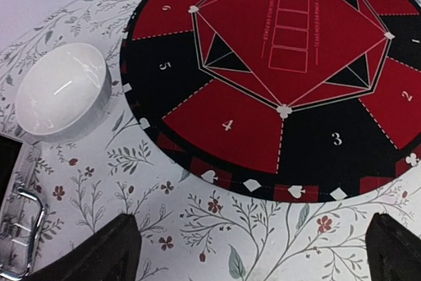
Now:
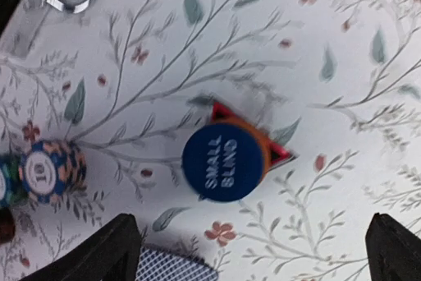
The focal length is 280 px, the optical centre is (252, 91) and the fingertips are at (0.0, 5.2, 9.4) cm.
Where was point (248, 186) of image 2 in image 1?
out of view
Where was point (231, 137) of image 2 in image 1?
out of view
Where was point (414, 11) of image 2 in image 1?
[266, 212]
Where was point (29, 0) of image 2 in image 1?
out of view
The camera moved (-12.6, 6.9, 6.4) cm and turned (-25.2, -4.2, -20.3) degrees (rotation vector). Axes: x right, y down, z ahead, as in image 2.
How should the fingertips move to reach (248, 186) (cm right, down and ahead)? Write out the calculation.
In image 1: out of view, so can't triangulate
Depth ≈ 15.9 cm
Right of the camera ≈ -0.2 cm
Down from the camera ≈ 5.6 cm
From the fingertips = (right, down, depth) - fingertips = (-0.2, 5.6, 15.9) - (0.0, 5.2, 9.4) = (-0.2, 0.4, 6.5) cm
Is that point where the fingertips would close? no
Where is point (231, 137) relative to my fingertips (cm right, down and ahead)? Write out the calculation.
In image 1: out of view, so can't triangulate
Depth ≈ 16.2 cm
Right of the camera = (x - centre x) * depth / focal length = (231 - 252) * 16.2 / 280 = -1.2 cm
Down from the camera = (y - centre y) * depth / focal length = (137 - 91) * 16.2 / 280 = 2.7 cm
From the fingertips = (right, down, depth) - fingertips = (-1.2, 2.7, 16.2) - (0.0, 5.2, 9.4) = (-1.2, -2.5, 6.8) cm
Is that point where the fingertips would close? no
